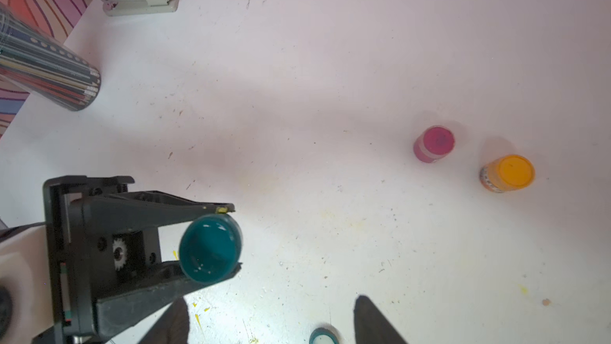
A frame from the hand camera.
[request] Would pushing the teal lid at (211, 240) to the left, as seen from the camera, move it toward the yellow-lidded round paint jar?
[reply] no
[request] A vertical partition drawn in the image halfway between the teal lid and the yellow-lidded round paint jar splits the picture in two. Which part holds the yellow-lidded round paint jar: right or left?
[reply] right
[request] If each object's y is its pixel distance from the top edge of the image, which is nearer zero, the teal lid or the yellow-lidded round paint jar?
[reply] the yellow-lidded round paint jar
